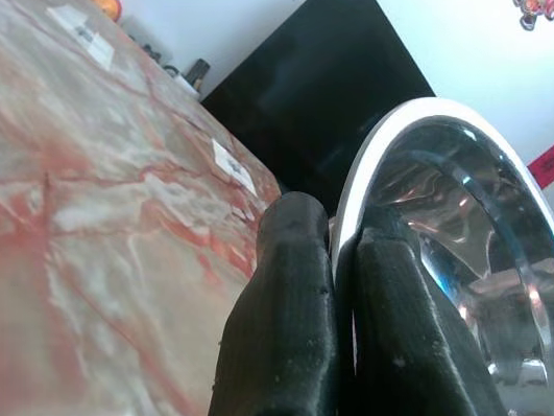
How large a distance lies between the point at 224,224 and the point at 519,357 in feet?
1.277

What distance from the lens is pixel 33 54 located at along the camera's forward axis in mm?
427

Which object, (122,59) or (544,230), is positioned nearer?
(544,230)

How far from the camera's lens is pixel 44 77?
1.354 feet

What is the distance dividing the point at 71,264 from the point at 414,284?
0.256m

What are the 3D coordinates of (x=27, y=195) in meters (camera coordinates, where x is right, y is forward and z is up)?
(-0.163, 0.282, 0.008)

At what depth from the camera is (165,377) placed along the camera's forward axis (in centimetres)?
26.8

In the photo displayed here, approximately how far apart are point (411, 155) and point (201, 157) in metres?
0.521

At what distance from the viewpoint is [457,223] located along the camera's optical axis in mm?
171

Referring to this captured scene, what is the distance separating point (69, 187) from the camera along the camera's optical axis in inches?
12.72

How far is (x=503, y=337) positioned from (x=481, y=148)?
84 millimetres

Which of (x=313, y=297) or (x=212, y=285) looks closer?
(x=313, y=297)

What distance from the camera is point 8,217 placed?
0.846 feet

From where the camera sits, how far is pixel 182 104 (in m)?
0.748

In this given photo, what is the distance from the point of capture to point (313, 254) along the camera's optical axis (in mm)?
72

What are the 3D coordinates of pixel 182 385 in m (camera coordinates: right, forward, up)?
(-0.061, 0.276, -0.113)

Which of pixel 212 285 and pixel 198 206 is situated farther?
pixel 198 206

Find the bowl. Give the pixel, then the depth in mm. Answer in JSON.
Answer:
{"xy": [486, 295], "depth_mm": 177}
